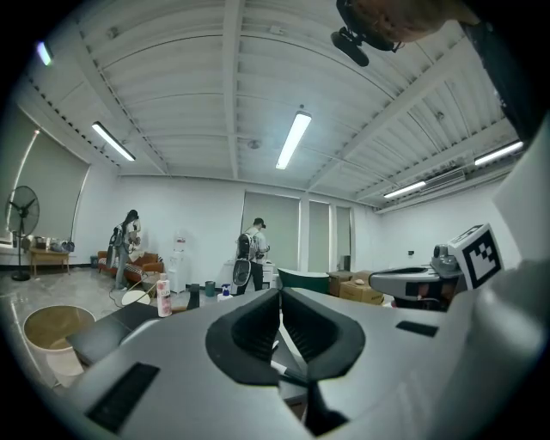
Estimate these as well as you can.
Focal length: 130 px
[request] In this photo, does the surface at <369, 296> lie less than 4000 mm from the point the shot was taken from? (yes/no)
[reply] Yes.
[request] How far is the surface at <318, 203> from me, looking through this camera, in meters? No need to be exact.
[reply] 3.66 m.
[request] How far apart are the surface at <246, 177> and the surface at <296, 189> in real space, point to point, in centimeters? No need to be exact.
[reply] 143 cm.
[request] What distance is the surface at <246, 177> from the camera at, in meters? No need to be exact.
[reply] 3.01 m.
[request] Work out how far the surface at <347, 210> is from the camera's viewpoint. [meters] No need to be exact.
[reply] 3.86 m.
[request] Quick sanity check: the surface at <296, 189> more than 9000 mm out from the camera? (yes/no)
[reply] No.
